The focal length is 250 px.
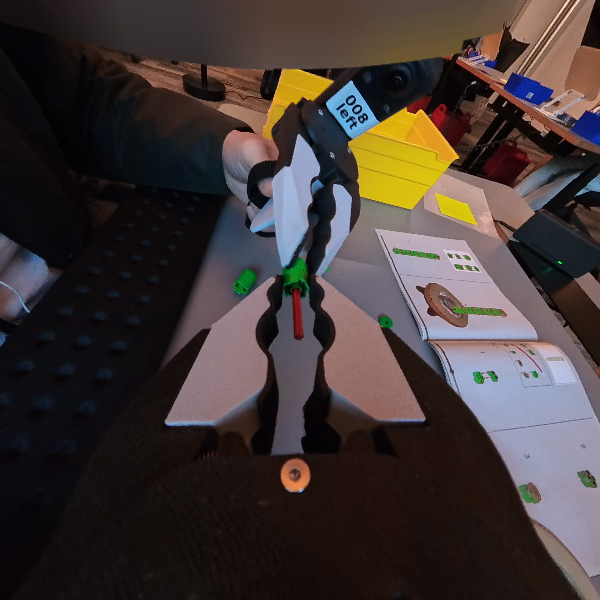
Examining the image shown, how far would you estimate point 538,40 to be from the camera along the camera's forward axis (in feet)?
15.95

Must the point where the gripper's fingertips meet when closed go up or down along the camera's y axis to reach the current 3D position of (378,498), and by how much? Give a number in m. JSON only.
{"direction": "down", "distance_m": 0.050}

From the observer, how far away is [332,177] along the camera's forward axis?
0.21m

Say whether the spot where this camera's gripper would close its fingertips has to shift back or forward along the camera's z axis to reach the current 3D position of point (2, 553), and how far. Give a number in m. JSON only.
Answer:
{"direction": "back", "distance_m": 0.037}

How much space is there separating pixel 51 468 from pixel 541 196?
2.91 metres

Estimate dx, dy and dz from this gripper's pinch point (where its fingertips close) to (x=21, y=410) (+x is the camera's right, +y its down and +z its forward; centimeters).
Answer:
(-16.3, 7.8, -0.4)

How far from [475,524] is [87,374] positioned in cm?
21.2

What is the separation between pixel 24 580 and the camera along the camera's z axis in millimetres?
114

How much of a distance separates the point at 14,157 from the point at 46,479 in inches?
8.02

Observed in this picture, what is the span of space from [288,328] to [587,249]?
1.764ft

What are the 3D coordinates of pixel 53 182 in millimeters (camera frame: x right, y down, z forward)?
(-197, -94, 201)

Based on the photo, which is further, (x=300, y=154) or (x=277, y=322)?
(x=277, y=322)

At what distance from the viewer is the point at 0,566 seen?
0.376ft

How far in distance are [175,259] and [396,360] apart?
230 millimetres

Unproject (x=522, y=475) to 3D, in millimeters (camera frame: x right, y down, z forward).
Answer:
(193, 152, 219)

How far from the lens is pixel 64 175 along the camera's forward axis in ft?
0.73

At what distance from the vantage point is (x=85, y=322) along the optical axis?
187mm

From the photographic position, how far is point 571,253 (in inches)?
17.37

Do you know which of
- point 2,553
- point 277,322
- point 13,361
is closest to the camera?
point 2,553

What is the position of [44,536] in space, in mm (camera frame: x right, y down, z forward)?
(-125, 115, 123)

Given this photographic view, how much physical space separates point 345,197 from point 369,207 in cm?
25.3

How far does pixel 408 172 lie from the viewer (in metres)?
0.40

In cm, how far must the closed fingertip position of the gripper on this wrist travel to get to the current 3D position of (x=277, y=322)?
10.7

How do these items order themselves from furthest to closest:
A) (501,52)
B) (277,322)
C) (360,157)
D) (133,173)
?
(501,52) → (360,157) → (133,173) → (277,322)

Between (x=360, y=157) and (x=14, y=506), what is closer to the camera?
(x=14, y=506)

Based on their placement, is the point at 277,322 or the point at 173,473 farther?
the point at 277,322

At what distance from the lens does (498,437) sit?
0.23 metres
